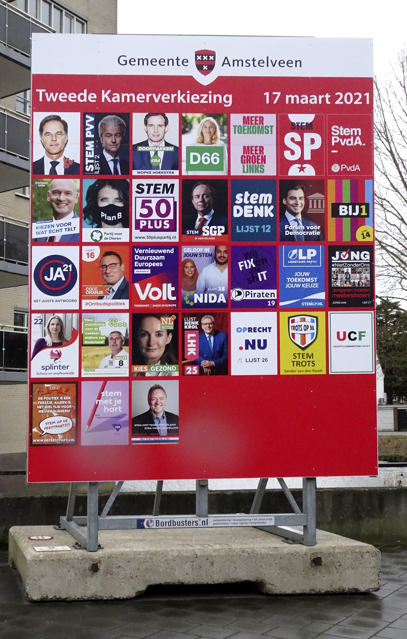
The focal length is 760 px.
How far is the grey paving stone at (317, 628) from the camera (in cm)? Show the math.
Edges: (301, 632), (330, 625)
Actual size ≈ 21.5 cm
Size in pixels = √((330 − 301)² + (632 − 625)²) = 30 px
Distance = focal length × actual size ÷ size in pixels = 760 × 21.5 ÷ 30 = 544.7 cm
